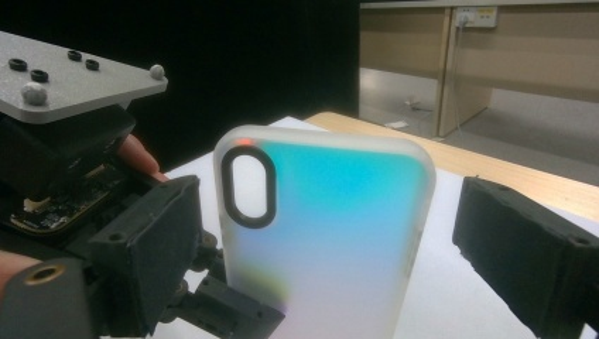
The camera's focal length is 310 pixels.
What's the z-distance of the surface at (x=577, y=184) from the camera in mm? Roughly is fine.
369
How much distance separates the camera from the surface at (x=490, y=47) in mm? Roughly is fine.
1354
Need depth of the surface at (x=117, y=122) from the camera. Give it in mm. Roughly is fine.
112
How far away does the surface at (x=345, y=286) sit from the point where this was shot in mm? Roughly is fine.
103
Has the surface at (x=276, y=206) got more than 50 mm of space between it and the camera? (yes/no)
Yes.
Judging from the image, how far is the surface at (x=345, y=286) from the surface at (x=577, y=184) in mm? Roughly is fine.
417
